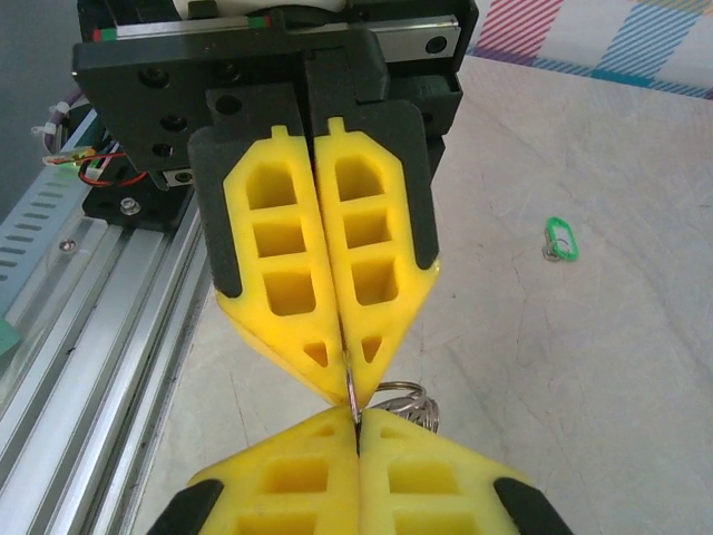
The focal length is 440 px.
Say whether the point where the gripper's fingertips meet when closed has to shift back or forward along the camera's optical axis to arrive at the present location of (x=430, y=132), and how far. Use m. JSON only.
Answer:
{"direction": "forward", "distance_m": 0.051}

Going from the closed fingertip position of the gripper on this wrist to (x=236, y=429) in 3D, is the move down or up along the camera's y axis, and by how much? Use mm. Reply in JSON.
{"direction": "down", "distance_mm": 57}

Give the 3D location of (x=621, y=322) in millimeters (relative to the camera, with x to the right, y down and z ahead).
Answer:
(207, 41, 333)

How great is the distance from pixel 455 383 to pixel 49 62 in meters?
0.475

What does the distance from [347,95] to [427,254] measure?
0.136 ft

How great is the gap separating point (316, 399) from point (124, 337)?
0.128 meters

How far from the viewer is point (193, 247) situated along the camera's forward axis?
0.325m

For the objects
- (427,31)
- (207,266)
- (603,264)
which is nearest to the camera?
(427,31)

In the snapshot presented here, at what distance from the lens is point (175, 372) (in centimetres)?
27.0

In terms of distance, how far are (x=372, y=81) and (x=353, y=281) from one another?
0.047 meters

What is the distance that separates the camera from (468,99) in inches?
19.35

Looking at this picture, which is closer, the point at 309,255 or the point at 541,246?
the point at 309,255

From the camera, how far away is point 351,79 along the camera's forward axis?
10.2 cm

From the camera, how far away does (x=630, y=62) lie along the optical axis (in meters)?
0.605

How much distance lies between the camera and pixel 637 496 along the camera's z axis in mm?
257

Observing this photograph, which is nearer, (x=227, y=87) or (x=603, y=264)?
(x=227, y=87)

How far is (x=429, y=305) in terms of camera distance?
1.044 ft

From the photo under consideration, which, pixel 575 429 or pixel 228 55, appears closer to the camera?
pixel 228 55

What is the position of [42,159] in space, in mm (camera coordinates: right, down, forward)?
(-238, -84, 334)

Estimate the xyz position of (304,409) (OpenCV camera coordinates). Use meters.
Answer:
(-0.028, 0.084, 0.261)

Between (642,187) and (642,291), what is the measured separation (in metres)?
0.142

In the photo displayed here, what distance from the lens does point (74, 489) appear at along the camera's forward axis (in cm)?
22.2

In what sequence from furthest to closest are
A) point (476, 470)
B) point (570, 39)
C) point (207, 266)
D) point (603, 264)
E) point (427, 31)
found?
point (570, 39), point (603, 264), point (207, 266), point (427, 31), point (476, 470)

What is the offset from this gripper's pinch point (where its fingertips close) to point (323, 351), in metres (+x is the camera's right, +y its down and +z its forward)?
(-0.008, -0.016, 0.006)

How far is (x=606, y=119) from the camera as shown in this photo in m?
0.508

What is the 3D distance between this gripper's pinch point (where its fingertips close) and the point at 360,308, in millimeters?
27

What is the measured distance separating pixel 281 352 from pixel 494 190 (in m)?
0.354
